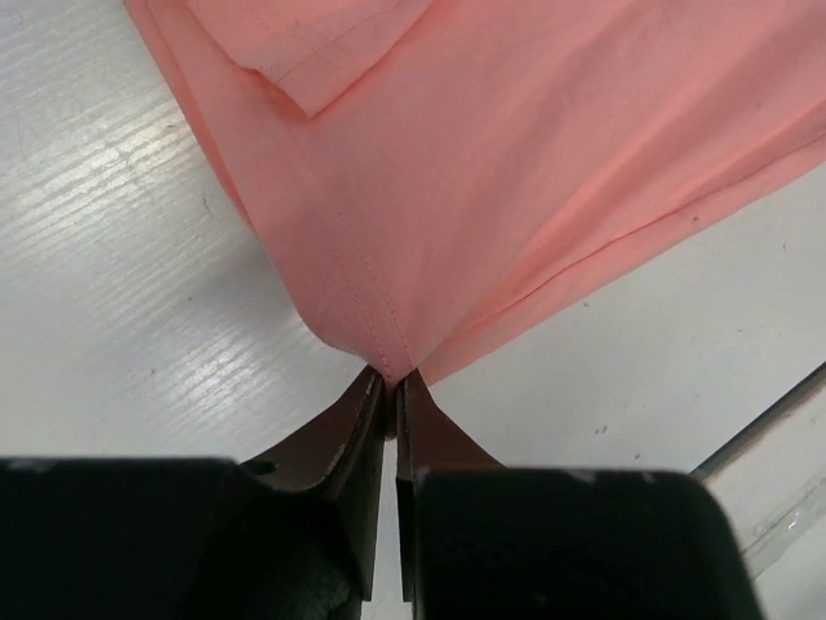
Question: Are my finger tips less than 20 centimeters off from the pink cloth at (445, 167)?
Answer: Yes.

